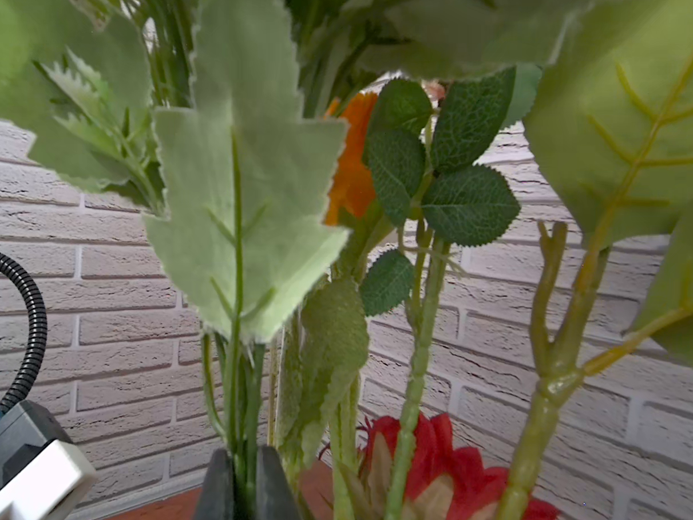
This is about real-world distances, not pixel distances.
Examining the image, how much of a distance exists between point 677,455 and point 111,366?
2.166ft

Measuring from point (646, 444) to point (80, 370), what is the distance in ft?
2.204

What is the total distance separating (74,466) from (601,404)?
0.525m

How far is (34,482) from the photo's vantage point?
13.9cm

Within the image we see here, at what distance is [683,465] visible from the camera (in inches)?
18.37

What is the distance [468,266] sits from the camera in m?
0.598

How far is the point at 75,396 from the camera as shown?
48.5 cm

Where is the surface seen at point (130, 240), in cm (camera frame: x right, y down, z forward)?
(-32.7, -2.8, 52.4)

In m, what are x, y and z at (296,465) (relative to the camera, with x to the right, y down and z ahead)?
(-0.017, 0.062, 0.127)

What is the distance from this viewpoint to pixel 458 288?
606 mm

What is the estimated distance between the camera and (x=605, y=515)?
499 mm

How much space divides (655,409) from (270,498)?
1.700 feet

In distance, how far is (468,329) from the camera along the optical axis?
0.594 metres

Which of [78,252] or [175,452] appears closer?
[78,252]

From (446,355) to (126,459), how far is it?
512 millimetres

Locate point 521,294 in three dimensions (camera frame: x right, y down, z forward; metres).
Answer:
(0.206, 0.039, 0.557)

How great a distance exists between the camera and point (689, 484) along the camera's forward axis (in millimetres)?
464

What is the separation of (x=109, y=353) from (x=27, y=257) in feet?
0.577

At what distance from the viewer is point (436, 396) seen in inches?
24.33

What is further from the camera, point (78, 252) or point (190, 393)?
point (190, 393)
